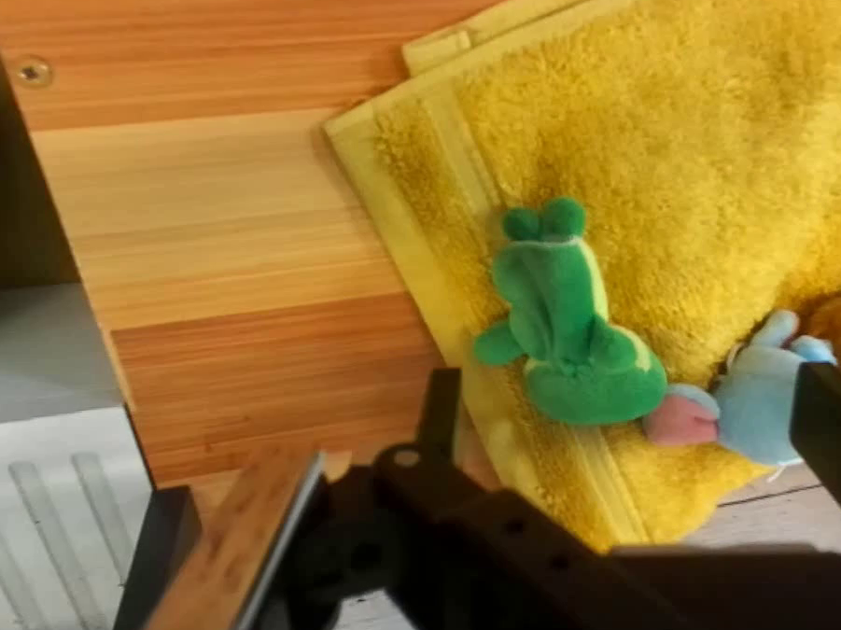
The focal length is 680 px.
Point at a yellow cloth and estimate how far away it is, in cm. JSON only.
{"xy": [715, 108], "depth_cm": 20.4}
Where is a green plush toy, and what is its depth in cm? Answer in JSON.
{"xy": [595, 371], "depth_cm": 19.8}
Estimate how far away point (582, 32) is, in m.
0.190
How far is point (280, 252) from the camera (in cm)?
20.6
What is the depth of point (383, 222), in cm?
20.6
